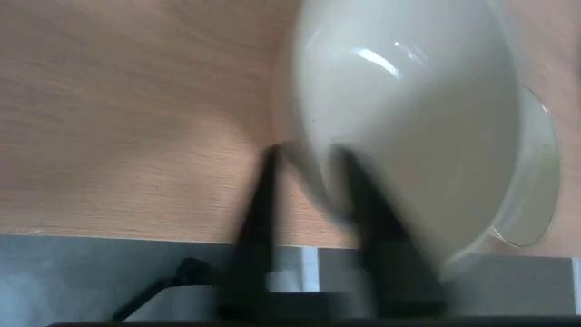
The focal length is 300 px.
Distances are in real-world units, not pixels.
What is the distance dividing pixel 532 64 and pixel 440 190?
1.018 feet

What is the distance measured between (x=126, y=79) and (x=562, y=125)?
0.49 m

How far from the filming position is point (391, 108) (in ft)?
0.53

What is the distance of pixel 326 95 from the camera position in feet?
0.51

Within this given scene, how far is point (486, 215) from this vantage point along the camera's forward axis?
0.15 meters

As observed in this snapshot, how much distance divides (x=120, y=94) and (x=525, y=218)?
0.36m

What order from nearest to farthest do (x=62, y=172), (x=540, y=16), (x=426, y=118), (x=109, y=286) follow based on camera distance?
(x=62, y=172) < (x=426, y=118) < (x=540, y=16) < (x=109, y=286)

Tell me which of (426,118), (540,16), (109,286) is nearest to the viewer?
(426,118)

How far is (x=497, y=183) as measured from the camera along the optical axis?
0.15 metres

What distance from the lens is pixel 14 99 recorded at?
11.0 cm

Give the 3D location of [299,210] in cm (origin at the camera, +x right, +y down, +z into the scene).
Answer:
(0.5, 2.5, 16.6)

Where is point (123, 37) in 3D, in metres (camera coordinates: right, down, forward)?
(-0.074, -0.057, 0.130)

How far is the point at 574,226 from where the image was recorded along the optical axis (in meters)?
0.38

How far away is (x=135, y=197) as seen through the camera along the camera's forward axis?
0.421 feet

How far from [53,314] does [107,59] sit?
89.4 centimetres

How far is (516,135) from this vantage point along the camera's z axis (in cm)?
14.4

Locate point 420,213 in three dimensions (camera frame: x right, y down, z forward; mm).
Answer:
(68, 25, 152)

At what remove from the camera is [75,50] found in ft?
0.40

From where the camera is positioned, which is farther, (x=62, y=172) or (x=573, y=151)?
(x=573, y=151)

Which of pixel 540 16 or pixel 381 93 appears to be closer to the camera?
pixel 381 93

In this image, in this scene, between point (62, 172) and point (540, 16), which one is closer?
point (62, 172)

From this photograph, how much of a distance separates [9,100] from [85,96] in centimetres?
2.4

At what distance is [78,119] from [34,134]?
0.02 meters
